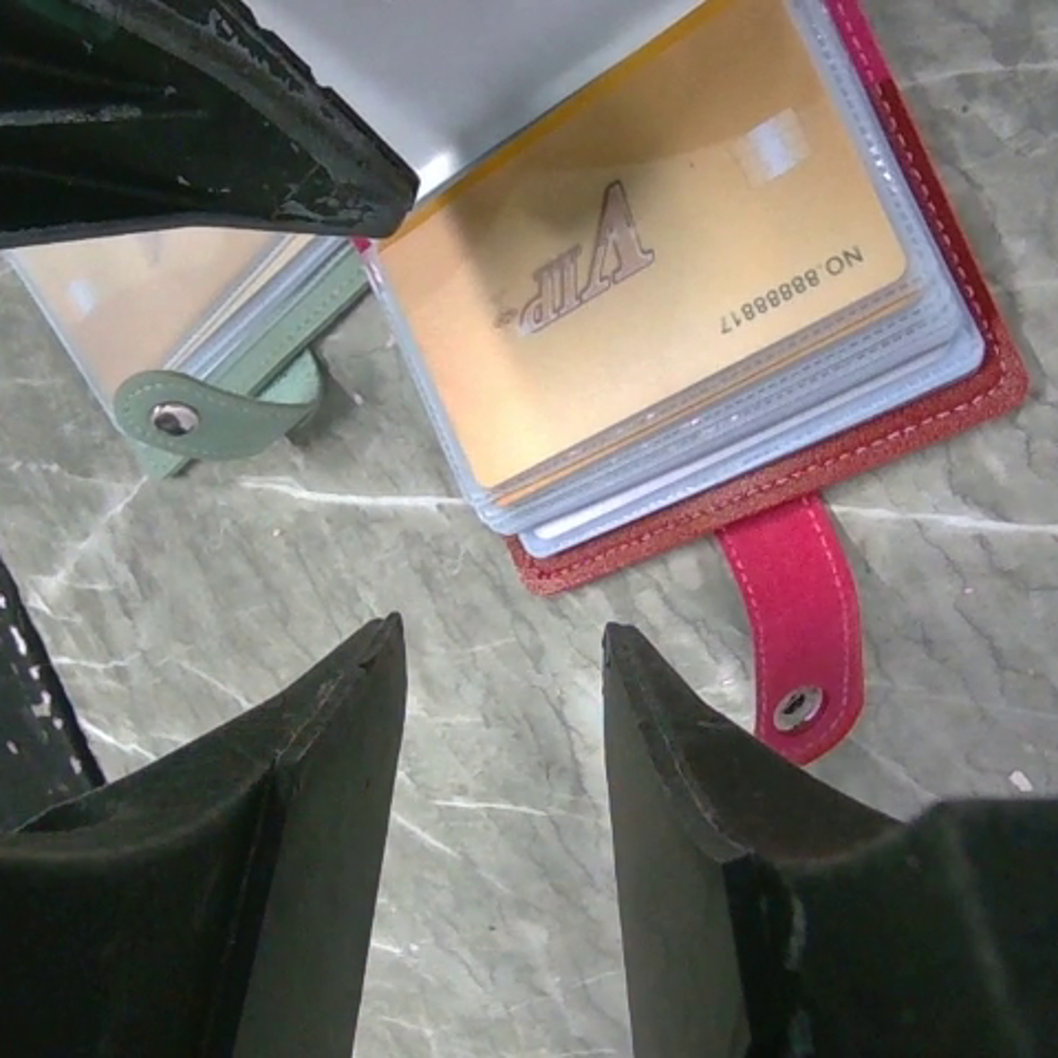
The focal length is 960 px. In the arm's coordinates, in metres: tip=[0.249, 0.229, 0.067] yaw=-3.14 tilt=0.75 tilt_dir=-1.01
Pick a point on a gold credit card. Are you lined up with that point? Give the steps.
Gold credit card: pixel (657, 241)
Spot straight below the gripper: (620, 560)
Offset right in the image ≈ 0.011 m
Offset up in the image ≈ 0.062 m
Image right, in the arm's axes = (cos(yaw), sin(yaw)) = (cos(-3.14), sin(-3.14)) = (-1.000, -0.002)
Image up, in the arm's axes = (-sin(yaw), cos(yaw)) = (0.002, -1.000)
Move = offset right · image right + offset up · image up = 0.011 · (-1.000, -0.002) + 0.062 · (0.002, -1.000) = (-0.011, -0.062) m
Goal = tip + move = (0.249, 0.229) + (-0.011, -0.062) = (0.238, 0.167) m
Length of the move = √((-0.011)² + (-0.062)²) = 0.063 m
Lined up (within 0.02 m)? 0.063 ≥ 0.02, so no
